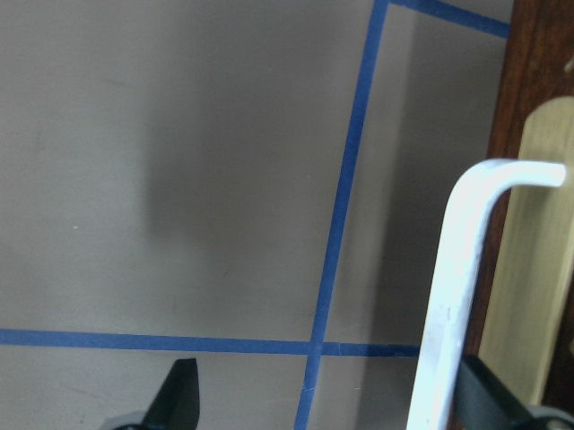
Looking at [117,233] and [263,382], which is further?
[263,382]

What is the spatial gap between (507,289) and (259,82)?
0.582 feet

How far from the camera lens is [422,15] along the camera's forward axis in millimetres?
271

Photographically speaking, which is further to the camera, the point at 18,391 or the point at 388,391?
the point at 388,391

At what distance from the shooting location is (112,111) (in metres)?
0.234

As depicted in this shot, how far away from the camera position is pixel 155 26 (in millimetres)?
231

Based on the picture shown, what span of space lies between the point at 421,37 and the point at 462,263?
0.659 ft

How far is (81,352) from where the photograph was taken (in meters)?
0.256

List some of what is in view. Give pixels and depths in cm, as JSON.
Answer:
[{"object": "white handle", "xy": [458, 296], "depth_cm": 12.7}]

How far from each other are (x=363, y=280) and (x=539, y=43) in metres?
0.186

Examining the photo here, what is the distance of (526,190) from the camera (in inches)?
5.47

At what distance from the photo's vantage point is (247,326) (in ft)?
0.924

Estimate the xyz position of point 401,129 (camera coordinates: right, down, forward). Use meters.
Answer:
(0.076, -0.059, 0.283)

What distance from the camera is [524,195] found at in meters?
0.140

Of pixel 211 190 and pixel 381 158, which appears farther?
pixel 381 158

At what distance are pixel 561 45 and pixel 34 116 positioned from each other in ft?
0.809

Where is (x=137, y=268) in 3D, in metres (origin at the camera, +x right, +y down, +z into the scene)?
(-0.093, 0.032, 0.255)

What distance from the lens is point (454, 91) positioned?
28.8 cm
